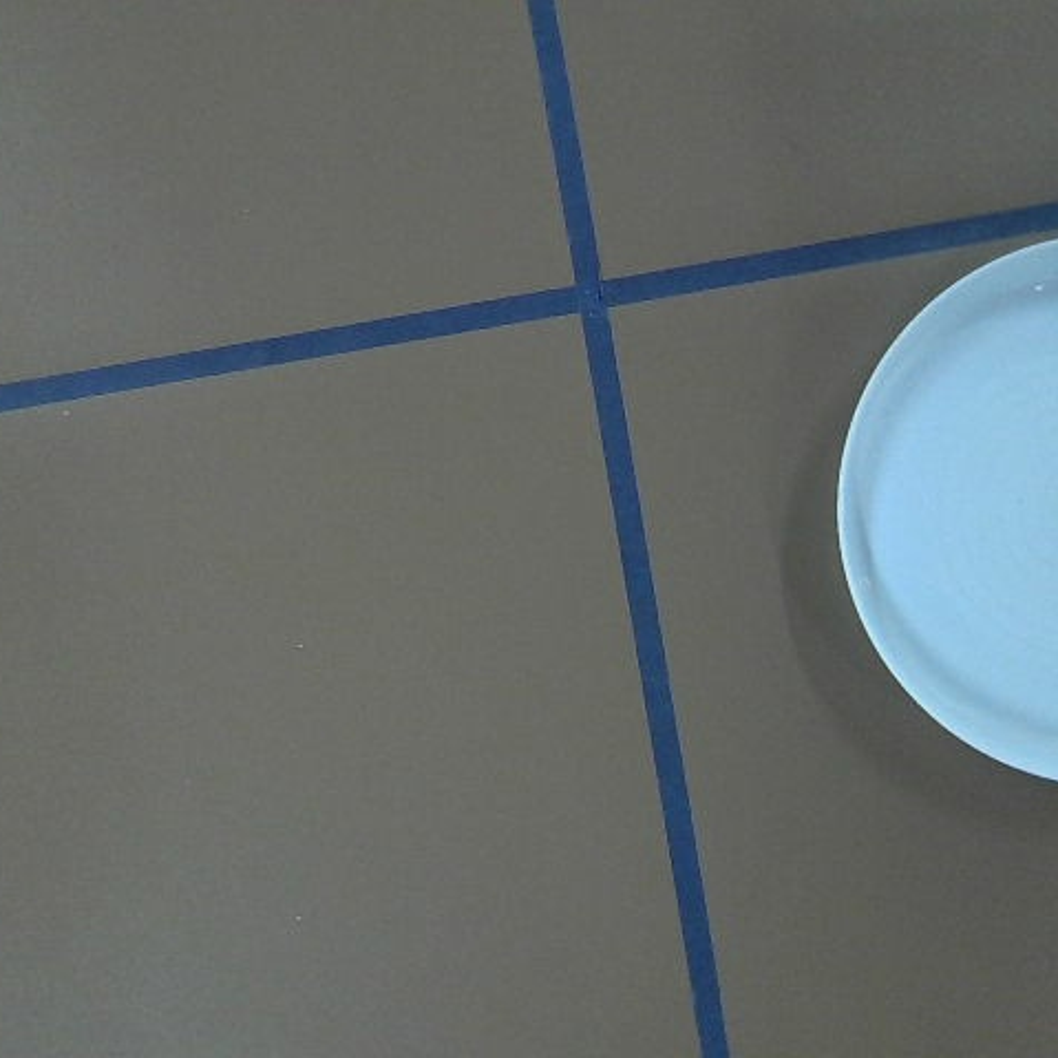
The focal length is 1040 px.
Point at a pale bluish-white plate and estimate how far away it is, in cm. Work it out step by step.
Pixel: (1019, 504)
Endpoints: (1020, 252), (1020, 767)
Size in pixels = 767 - 252 = 515 px
Actual size ~ 18.4 cm
Depth = focal length * actual size / size in pixels = 1040 * 18.4 / 515 = 37.2 cm
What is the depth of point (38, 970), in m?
0.39
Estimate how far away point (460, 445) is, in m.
0.39
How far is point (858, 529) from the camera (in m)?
0.38
